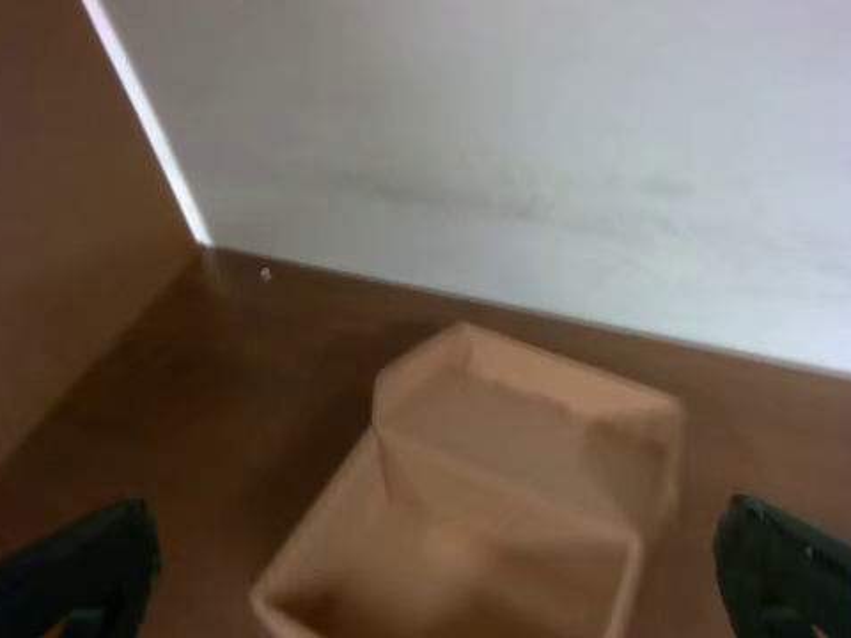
- Which direction and how far sideways to align the fingertips with the tan cardboard container seen at (483, 523)?
- right by 3.1 cm
- The tan cardboard container seen at (483, 523): how far in front of the fingers, along the direction the hand points?
- 24.8 cm
